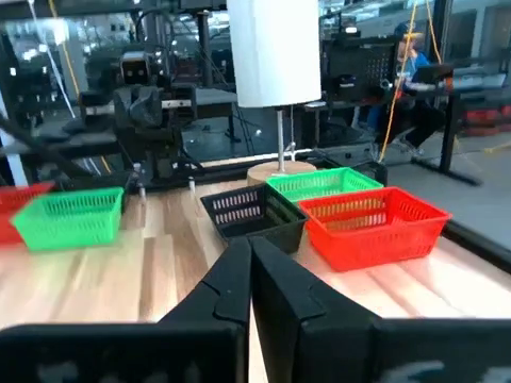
What's the camera's distance to the red basket @ (376,230)?
The camera is separated from the red basket @ (376,230) by 380 mm.
what's the side-to-side gap from the fingers to the red basket @ (376,230)
The left-right offset of the red basket @ (376,230) with respect to the end effector is 163 mm to the right.
